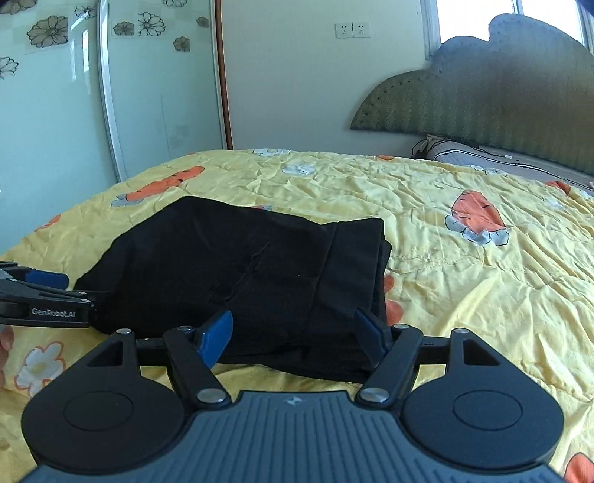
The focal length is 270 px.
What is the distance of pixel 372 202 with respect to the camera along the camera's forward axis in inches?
15.21

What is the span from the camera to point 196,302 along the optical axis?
0.19 meters

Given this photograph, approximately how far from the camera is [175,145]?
1.16 meters

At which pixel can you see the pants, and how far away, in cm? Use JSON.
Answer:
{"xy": [241, 260], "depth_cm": 23.7}

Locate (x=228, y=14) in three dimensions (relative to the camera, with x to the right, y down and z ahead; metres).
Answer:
(-0.371, -1.330, 1.142)

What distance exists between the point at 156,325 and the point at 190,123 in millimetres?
1332

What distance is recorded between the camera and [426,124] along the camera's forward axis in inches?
43.87

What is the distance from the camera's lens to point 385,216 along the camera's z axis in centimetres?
33.8

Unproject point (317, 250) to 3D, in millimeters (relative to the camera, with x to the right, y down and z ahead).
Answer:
(19, 3, 223)

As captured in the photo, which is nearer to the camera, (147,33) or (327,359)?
(327,359)

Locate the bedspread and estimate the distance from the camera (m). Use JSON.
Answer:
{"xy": [483, 297], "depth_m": 0.199}

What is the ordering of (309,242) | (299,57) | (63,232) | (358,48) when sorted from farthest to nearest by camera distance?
(299,57)
(358,48)
(63,232)
(309,242)

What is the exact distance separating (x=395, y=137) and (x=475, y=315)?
4.098 ft

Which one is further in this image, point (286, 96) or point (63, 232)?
point (286, 96)

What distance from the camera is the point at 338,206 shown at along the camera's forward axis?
371mm

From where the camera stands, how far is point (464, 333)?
0.266 ft

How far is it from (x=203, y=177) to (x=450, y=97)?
116.6 centimetres

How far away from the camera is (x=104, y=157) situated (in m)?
0.84

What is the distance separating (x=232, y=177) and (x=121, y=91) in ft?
2.52
